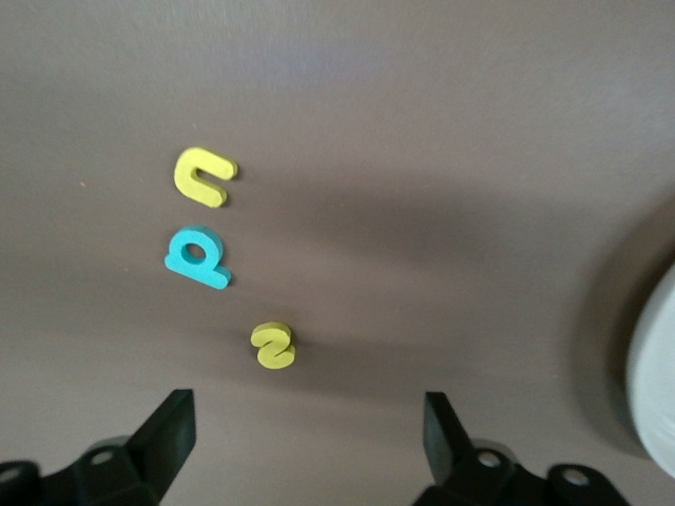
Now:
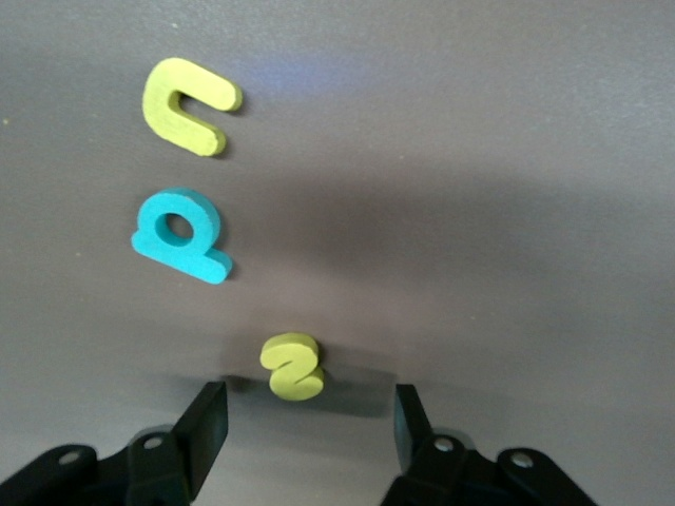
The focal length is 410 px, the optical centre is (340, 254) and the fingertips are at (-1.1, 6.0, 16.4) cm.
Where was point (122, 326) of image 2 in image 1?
[155, 317]
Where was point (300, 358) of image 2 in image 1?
[278, 339]
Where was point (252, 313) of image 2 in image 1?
[245, 308]
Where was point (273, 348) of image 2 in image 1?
[259, 332]
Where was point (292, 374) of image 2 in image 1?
[273, 350]
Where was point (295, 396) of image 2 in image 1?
[275, 365]
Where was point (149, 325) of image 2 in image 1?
[173, 317]
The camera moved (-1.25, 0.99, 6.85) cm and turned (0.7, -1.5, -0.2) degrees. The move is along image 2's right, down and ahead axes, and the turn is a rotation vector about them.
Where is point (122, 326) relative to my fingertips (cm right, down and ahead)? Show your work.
Same point in image 1: (155, 317)
Lens distortion: small
Corrected for the turn = (155, 317) rotated by (-0.7, 1.5, 0.2) degrees = (167, 321)
Parallax in x = 167 - 122 = 45 px
Pixels from centre = 167 - 340 = -173 px
Depth = (focal length * move right - pixels from centre * move ahead) / parallax = (410 * (-1.25) - (-173) * 6.85) / 45 = (-512.5 - (-1185.05)) / 45 = 672.55 / 45 = 14.9 cm
Right of the camera = (x - centre x) * depth / focal length = (122 - 340) * 14.9 / 410 = -7.9 cm
Down from the camera = (y - centre y) * depth / focal length = (326 - 254) * 14.9 / 410 = 2.6 cm
From the fingertips = (right, down, depth) - fingertips = (-7.9, 2.6, 14.9) - (-1.1, 6.0, 16.4) = (-6.8, -3.4, -1.5) cm
Would the fingertips close on that exact spot? no
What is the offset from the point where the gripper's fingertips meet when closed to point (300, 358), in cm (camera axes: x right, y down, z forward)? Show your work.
Same point in image 1: (278, 339)
Lens distortion: small
Corrected for the turn = (278, 339) rotated by (-0.7, 1.5, 0.2) degrees = (288, 344)
Parallax in y = 344 - 358 = -14 px
Pixels from centre = 344 - 254 = 90 px
Depth = (focal length * move down - pixels from centre * move ahead) / parallax = (410 * 0.99 - 90 * 6.85) / (-14) = (405.9 - 616.5) / (-14) = -210.6 / (-14) = 15.0 cm
Right of the camera = (x - centre x) * depth / focal length = (300 - 340) * 15.0 / 410 = -1.5 cm
Down from the camera = (y - centre y) * depth / focal length = (358 - 254) * 15.0 / 410 = 3.8 cm
From the fingertips = (right, down, depth) - fingertips = (-1.5, 3.8, 15.0) - (-1.1, 6.0, 16.4) = (-0.4, -2.2, -1.4) cm
Would the fingertips close on that exact spot? no
